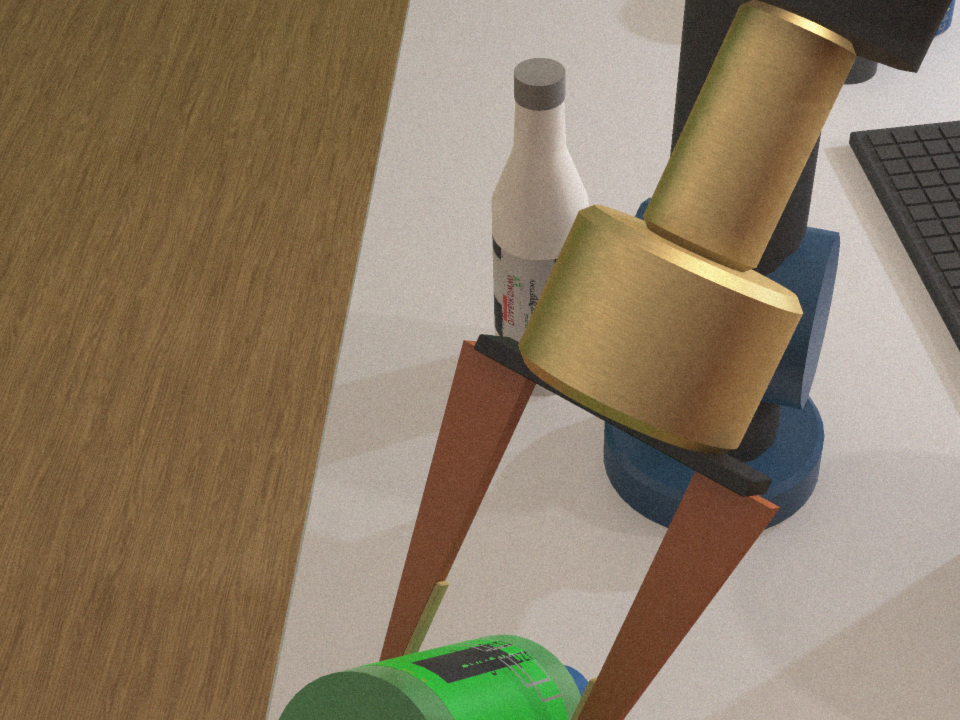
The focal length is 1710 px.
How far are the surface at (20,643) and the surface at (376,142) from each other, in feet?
4 ft.
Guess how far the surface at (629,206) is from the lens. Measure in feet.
4 ft.
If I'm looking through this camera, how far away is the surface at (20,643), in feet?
7 ft.
